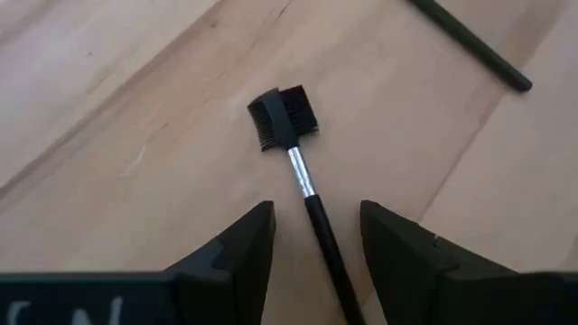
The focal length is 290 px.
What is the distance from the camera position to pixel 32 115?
0.414 feet

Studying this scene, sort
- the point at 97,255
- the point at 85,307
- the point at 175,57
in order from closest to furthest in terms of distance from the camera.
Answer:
the point at 85,307 < the point at 97,255 < the point at 175,57

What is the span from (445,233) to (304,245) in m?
0.053

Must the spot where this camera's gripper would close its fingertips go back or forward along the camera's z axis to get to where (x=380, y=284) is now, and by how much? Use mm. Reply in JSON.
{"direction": "back", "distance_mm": 22}

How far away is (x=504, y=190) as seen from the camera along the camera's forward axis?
0.376 feet

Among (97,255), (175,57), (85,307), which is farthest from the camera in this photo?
(175,57)

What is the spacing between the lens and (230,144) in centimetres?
12.1

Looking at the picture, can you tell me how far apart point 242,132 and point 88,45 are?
89 millimetres

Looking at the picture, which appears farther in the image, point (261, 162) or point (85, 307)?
point (261, 162)

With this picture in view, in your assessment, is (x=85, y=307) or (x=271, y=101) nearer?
(x=85, y=307)

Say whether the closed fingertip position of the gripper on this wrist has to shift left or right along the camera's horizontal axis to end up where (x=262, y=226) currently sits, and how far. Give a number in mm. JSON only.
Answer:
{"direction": "left", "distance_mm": 18}

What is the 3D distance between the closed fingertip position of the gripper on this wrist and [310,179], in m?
0.014

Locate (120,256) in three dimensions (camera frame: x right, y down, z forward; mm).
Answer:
(-63, 34, 107)

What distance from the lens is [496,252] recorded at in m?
0.107

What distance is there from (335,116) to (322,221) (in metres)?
0.046

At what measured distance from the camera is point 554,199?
11.4cm

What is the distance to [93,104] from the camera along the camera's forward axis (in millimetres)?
128

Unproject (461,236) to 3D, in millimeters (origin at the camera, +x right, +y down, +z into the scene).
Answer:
(64, 27, 109)

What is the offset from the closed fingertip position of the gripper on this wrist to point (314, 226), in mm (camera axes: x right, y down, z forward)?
(-2, 3, -3)

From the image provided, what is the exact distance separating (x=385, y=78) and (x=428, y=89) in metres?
0.020

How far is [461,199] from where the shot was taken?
114mm

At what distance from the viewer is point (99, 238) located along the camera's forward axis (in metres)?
0.109

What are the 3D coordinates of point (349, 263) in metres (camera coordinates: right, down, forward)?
(0.021, 0.036, 0.106)

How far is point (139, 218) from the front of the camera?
112 mm

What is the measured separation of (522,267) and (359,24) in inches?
4.82

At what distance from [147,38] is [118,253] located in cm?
9.9
